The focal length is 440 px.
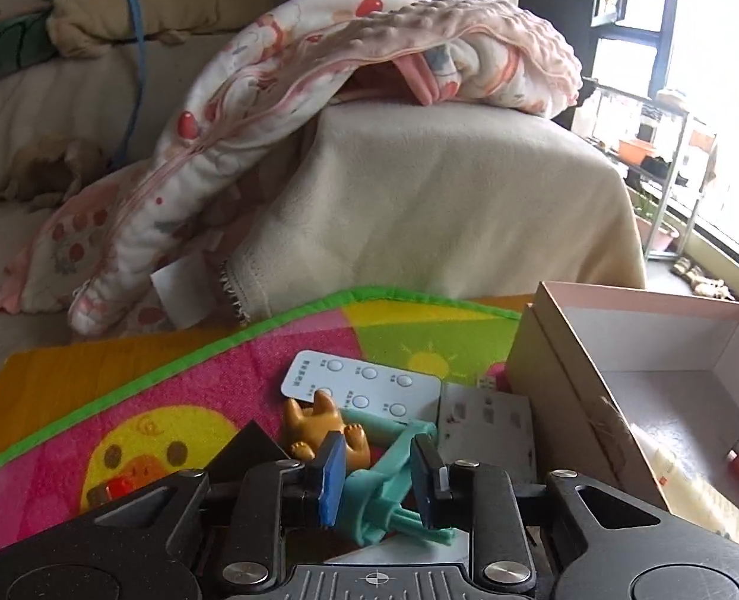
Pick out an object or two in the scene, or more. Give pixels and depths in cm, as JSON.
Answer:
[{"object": "pink blanket", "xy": [314, 64], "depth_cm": 27.2}, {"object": "teal plastic toy", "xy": [374, 493], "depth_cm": 14.6}, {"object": "flat white card", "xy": [487, 429], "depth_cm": 20.4}, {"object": "colourful play mat", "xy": [149, 385], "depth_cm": 22.7}, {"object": "beige sofa", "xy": [433, 195], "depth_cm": 30.0}, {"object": "white button remote", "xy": [366, 382], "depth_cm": 23.8}]

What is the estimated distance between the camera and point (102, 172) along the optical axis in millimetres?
638

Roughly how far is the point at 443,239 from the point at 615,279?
0.606 ft

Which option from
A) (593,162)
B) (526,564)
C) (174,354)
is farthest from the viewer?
(593,162)

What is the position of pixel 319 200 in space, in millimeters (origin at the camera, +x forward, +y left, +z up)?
(271, 31, 63)

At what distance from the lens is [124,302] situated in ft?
1.043

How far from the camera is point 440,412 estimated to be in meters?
0.216

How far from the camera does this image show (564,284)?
22.8 cm

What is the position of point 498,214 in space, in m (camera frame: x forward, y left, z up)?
(0.317, -0.095, 0.064)

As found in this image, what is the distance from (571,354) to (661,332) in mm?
120

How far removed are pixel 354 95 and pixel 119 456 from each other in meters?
0.291

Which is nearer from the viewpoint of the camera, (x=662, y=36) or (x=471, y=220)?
(x=471, y=220)

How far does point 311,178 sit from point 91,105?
0.731 m

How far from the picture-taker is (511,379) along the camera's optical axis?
25.2cm

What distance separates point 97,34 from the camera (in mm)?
602

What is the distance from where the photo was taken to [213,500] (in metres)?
0.082

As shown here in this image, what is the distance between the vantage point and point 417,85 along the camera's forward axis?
29.9 cm

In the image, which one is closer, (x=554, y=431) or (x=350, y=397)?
(x=554, y=431)
